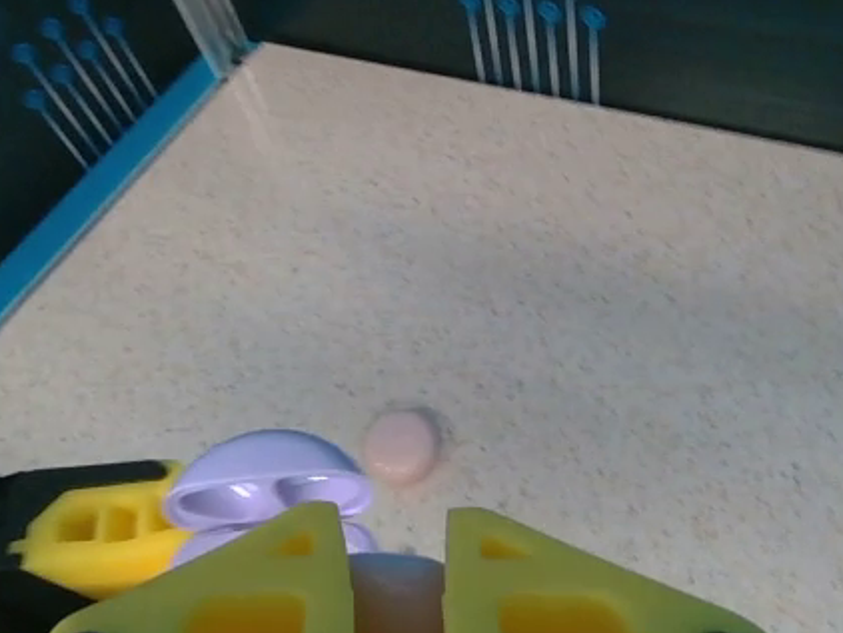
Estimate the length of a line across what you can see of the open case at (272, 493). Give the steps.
True size ≈ 4.9 cm
Endpoints: (162, 500), (373, 487)
Size in the image = sqrt((373 - 162)^2 + (500 - 487)^2) = 211 px
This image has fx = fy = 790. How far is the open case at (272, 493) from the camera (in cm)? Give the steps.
Distance from the camera = focal length * true size / size in the image = 790 * 4.9 / 211 = 18.3 cm
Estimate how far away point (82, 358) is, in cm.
63.4
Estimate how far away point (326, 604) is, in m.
0.068
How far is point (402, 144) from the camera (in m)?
0.699
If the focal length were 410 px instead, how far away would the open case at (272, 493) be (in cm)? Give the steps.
Distance from the camera = focal length * true size / size in the image = 410 * 4.9 / 211 = 9.5 cm
